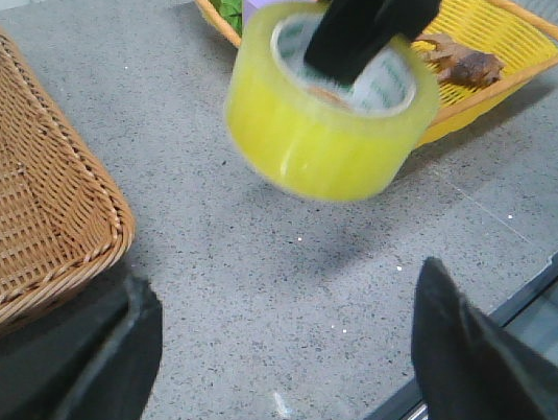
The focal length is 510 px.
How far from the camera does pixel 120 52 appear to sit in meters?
0.585

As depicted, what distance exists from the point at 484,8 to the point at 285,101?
0.448 metres

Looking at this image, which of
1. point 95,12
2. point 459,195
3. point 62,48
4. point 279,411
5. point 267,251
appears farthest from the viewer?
point 95,12

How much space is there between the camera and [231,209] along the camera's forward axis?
0.426 metres

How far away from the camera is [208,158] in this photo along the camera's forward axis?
0.469 meters

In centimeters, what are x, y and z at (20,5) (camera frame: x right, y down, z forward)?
(-32.0, -25.3, 64.9)

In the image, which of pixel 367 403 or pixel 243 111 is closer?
pixel 243 111

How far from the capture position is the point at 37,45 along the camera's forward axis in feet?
1.928

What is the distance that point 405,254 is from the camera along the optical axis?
0.399 meters

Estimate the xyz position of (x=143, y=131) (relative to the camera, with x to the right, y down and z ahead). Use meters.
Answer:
(-0.129, -0.075, 0.493)

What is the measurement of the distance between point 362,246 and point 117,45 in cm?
38.3

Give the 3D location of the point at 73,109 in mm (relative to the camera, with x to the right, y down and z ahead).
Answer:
(-201, -99, 510)

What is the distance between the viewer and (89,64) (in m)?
0.566

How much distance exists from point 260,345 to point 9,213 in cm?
21.3

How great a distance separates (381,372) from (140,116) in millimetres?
332

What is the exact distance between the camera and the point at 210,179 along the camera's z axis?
1.476 feet

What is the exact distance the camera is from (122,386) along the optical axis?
9.3 cm

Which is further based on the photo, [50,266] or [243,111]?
[50,266]

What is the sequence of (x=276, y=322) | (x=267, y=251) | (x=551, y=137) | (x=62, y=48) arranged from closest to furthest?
(x=276, y=322)
(x=267, y=251)
(x=551, y=137)
(x=62, y=48)

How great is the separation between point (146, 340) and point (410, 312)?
0.291 m

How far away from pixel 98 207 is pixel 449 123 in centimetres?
28.8

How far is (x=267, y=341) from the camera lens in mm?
345
